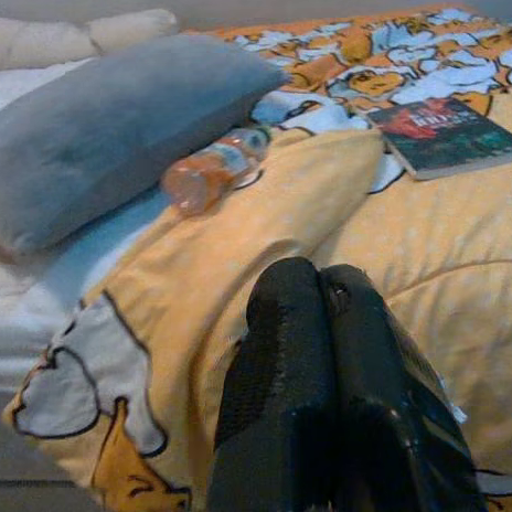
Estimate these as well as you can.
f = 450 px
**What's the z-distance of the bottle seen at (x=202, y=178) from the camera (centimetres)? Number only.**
46

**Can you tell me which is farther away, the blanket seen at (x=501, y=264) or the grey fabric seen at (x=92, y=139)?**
grey fabric

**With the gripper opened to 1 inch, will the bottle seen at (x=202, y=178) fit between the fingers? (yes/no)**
No

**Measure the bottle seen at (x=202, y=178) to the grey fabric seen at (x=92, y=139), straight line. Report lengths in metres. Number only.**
0.14

